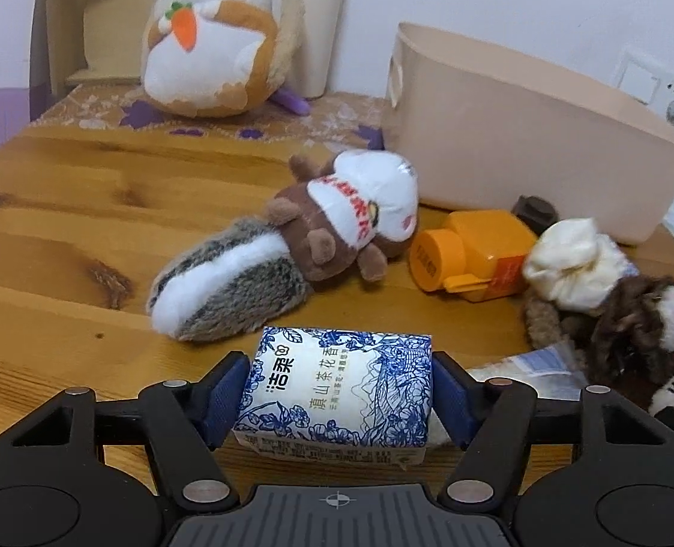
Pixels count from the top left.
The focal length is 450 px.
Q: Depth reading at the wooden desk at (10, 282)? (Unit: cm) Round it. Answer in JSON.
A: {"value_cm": 21}
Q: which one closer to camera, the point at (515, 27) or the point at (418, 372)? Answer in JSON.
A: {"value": "point at (418, 372)"}
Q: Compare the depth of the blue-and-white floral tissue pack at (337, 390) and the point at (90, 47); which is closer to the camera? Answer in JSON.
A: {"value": "blue-and-white floral tissue pack at (337, 390)"}
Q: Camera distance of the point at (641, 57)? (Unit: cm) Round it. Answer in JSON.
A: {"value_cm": 50}
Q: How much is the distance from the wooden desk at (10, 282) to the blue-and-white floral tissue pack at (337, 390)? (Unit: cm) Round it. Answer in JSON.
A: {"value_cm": 21}
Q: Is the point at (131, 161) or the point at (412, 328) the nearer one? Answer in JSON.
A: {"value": "point at (412, 328)"}
